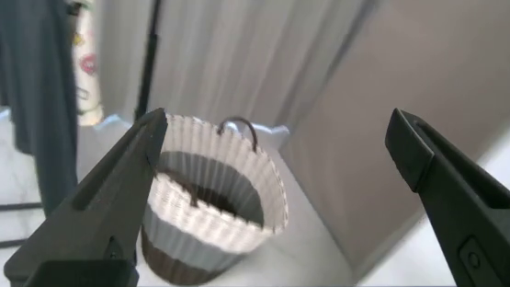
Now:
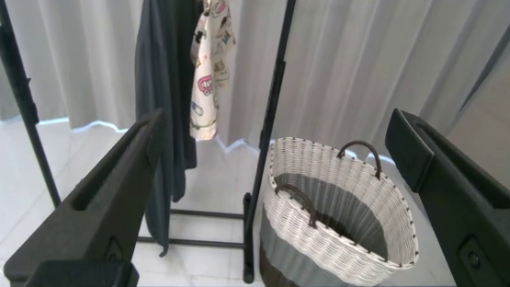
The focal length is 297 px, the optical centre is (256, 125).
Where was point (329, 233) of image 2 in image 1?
[210, 211]
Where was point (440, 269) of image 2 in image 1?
[305, 220]
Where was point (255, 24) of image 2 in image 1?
out of view
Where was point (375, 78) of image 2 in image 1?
[252, 52]
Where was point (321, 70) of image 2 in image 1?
[200, 41]
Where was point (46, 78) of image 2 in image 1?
out of view
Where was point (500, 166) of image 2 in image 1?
[349, 131]
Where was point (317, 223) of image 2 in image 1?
[198, 202]
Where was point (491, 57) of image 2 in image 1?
[345, 38]
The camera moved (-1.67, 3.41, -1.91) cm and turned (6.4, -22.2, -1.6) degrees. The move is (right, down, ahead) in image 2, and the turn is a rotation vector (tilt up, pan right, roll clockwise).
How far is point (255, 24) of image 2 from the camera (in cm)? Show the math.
In image 1: out of view, so can't triangulate
Depth ~ 131.6 cm
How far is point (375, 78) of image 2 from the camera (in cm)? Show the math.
In image 1: (252, 52)
Lens distortion: small
With the camera's turn undone = (252, 52) rotated by (-6.4, 22.2, 1.6) degrees = (373, 84)
Parallax in y = 84 - 78 = 6 px, too small to triangulate
Depth ~ 147.9 cm
